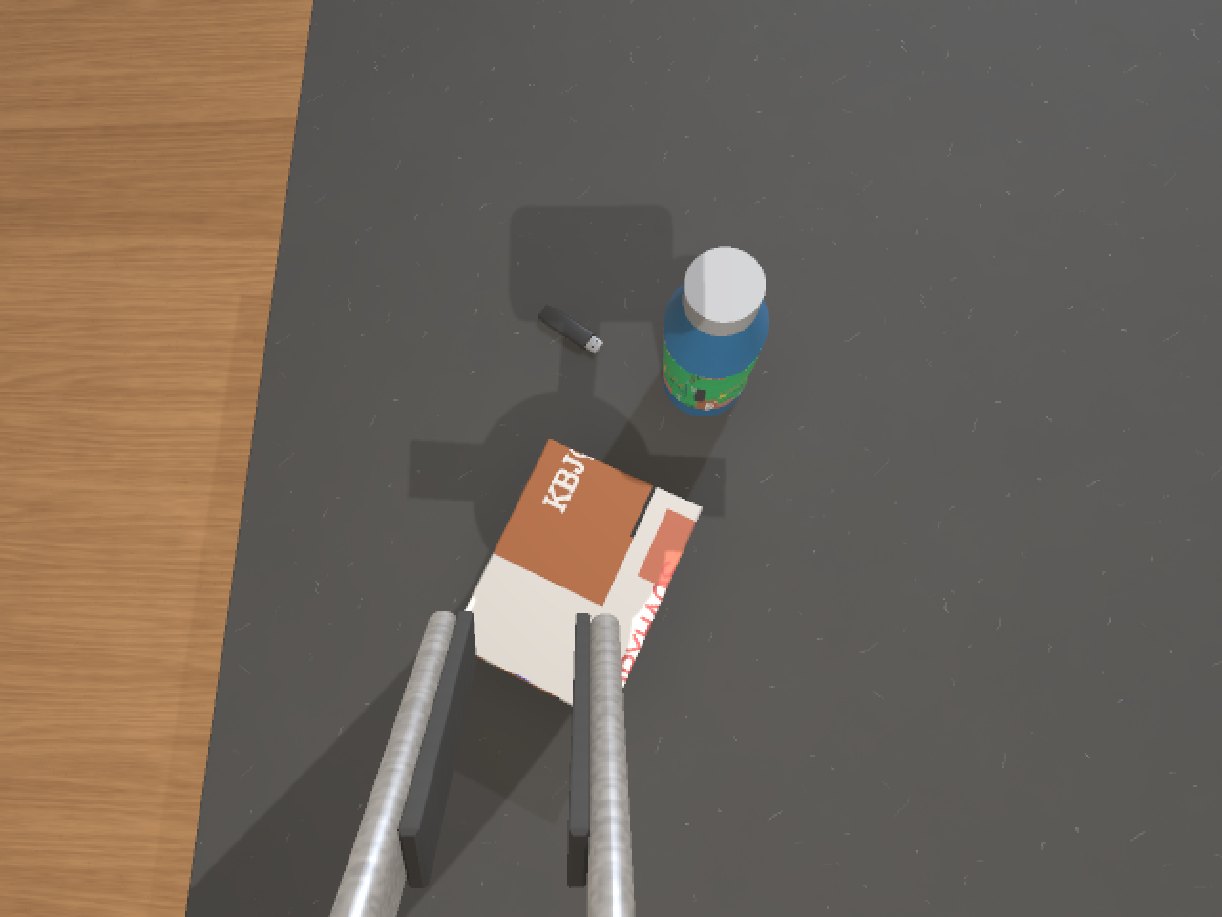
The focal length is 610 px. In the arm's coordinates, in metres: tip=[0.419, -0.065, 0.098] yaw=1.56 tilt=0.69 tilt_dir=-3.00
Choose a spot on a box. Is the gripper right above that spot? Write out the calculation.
Box: at (577, 564)
Spot straight below the gripper: (605, 600)
Gap right in the picture ≈ -0.012 m
Gap up in the picture ≈ 0.015 m
Picture right, in the arm's axes = (cos(yaw), sin(yaw)) = (cos(1.56), sin(1.56)) = (0.011, 1.000)
Picture up, in the arm's axes = (-sin(yaw), cos(yaw)) = (-1.000, 0.011)
Move = gap right × picture right + gap up × picture up = -0.012 × (0.011, 1.000) + 0.015 × (-1.000, 0.011) = (-0.015, -0.012) m
New position = tip + move = (0.419, -0.065) + (-0.015, -0.012) = (0.404, -0.077) m
Distance to move = √((-0.015)² + (-0.012)²) = 0.019 m
Lined up (within 0.02 m)? 0.019 < 0.02, so yes
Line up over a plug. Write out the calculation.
Plug: at (569, 329)
Spot straight below the gripper: (605, 600)
Gap right in the picture ≈ -0.027 m
Gap up in the picture ≈ 0.144 m
Picture right, in the arm's axes = (cos(yaw), sin(yaw)) = (cos(1.56), sin(1.56)) = (0.011, 1.000)
Picture up, in the arm's axes = (-sin(yaw), cos(yaw)) = (-1.000, 0.011)
Move = gap right × picture right + gap up × picture up = -0.027 × (0.011, 1.000) + 0.144 × (-1.000, 0.011) = (-0.144, -0.025) m
New position = tip + move = (0.419, -0.065) + (-0.144, -0.025) = (0.275, -0.090) m
Distance to move = √((-0.144)² + (-0.025)²) = 0.146 m
Lined up before the move (within 0.02 m)? 0.146 ≥ 0.02, so no
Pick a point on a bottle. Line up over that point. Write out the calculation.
Bottle: at (715, 331)
Spot straight below the gripper: (605, 600)
Gap right in the picture ≈ 0.043 m
Gap up in the picture ≈ 0.102 m
Picture right, in the arm's axes = (cos(yaw), sin(yaw)) = (cos(1.56), sin(1.56)) = (0.011, 1.000)
Picture up, in the arm's axes = (-sin(yaw), cos(yaw)) = (-1.000, 0.011)
Move = gap right × picture right + gap up × picture up = 0.043 × (0.011, 1.000) + 0.102 × (-1.000, 0.011) = (-0.102, 0.044) m
New position = tip + move = (0.419, -0.065) + (-0.102, 0.044) = (0.317, -0.021) m
Distance to move = √((-0.102)² + 0.044²) = 0.111 m
Lined up before the move (within 0.02 m)? 0.111 ≥ 0.02, so no
